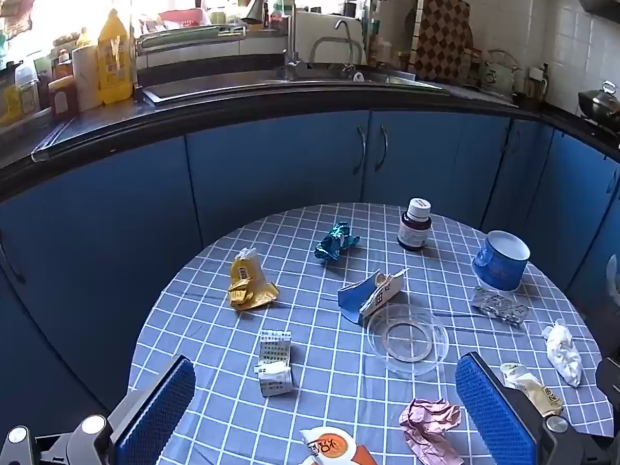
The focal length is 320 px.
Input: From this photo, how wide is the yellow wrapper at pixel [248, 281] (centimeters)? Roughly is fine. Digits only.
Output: 5
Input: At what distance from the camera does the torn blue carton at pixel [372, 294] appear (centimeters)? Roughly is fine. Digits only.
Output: 36
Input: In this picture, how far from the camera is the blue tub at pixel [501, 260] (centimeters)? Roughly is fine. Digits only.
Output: 38
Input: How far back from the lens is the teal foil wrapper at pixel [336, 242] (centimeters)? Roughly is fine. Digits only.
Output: 41
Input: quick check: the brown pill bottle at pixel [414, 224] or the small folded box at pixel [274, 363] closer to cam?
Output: small folded box
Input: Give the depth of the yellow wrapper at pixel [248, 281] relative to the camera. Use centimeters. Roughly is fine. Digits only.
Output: 36
